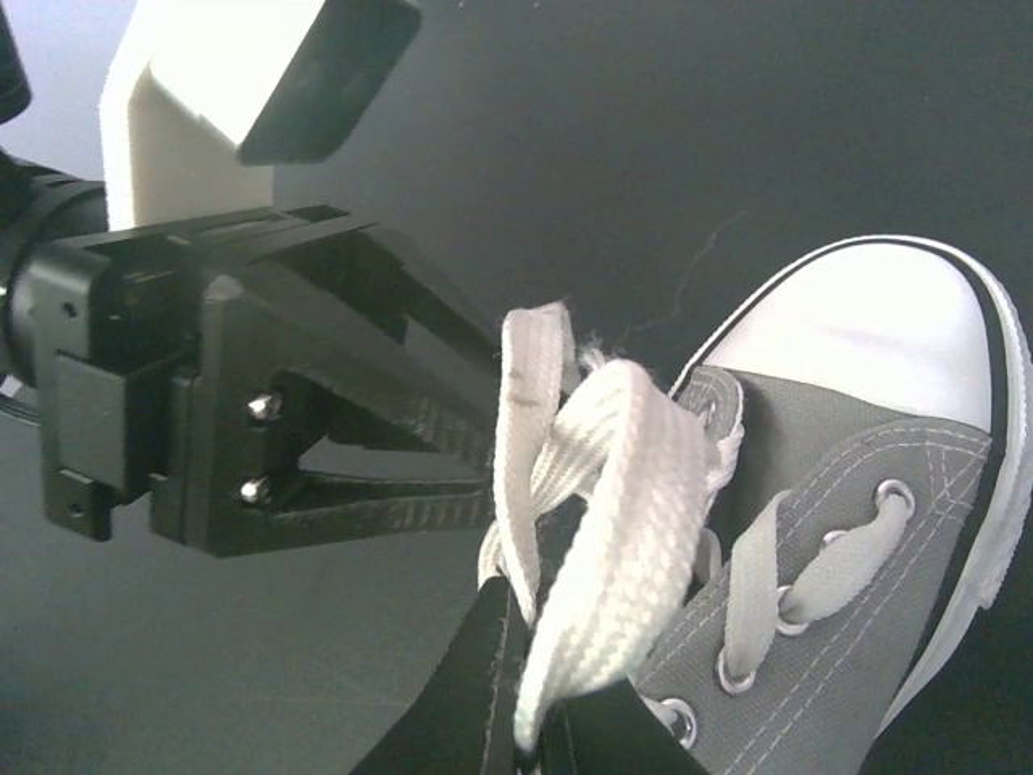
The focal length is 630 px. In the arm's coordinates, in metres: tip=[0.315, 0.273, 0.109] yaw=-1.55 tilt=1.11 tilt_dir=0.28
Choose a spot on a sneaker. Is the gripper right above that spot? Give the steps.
Sneaker: pixel (844, 431)
Going straight down, the gripper lands at: (528, 609)
Gap right in the image ≈ 0.052 m
Gap up in the image ≈ 0.045 m
Image right, in the arm's axes = (cos(yaw), sin(yaw)) = (cos(-1.55), sin(-1.55)) = (0.021, -1.000)
Image up, in the arm's axes = (-sin(yaw), cos(yaw)) = (1.000, 0.021)
Move = gap right * image right + gap up * image up = 0.052 * (0.021, -1.000) + 0.045 * (1.000, 0.021) = (0.046, -0.051) m
New position = tip + move = (0.315, 0.273) + (0.046, -0.051) = (0.361, 0.222) m
Length of the move = sqrt(0.046^2 + (-0.051)^2) = 0.069 m
Lined up (within 0.02 m)? 0.069 >= 0.02, so no
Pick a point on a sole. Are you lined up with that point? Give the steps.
Sole: pixel (980, 569)
Going straight down, the gripper lands at: (528, 609)
Gap right in the image ≈ 0.069 m
Gap up in the image ≈ 0.017 m
Image right, in the arm's axes = (cos(yaw), sin(yaw)) = (cos(-1.55), sin(-1.55)) = (0.021, -1.000)
Image up, in the arm's axes = (-sin(yaw), cos(yaw)) = (1.000, 0.021)
Move = gap right * image right + gap up * image up = 0.069 * (0.021, -1.000) + 0.017 * (1.000, 0.021) = (0.018, -0.069) m
New position = tip + move = (0.315, 0.273) + (0.018, -0.069) = (0.333, 0.204) m
Length of the move = sqrt(0.018^2 + (-0.069)^2) = 0.071 m
Lined up (within 0.02 m)? 0.071 >= 0.02, so no
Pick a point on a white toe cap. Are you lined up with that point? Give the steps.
White toe cap: pixel (877, 322)
Going straight down, the gripper lands at: (528, 609)
Gap right in the image ≈ 0.067 m
Gap up in the image ≈ 0.074 m
Image right, in the arm's axes = (cos(yaw), sin(yaw)) = (cos(-1.55), sin(-1.55)) = (0.021, -1.000)
Image up, in the arm's axes = (-sin(yaw), cos(yaw)) = (1.000, 0.021)
Move = gap right * image right + gap up * image up = 0.067 * (0.021, -1.000) + 0.074 * (1.000, 0.021) = (0.075, -0.065) m
New position = tip + move = (0.315, 0.273) + (0.075, -0.065) = (0.390, 0.208) m
Length of the move = sqrt(0.075^2 + (-0.065)^2) = 0.099 m
Lined up (within 0.02 m)? 0.099 >= 0.02, so no
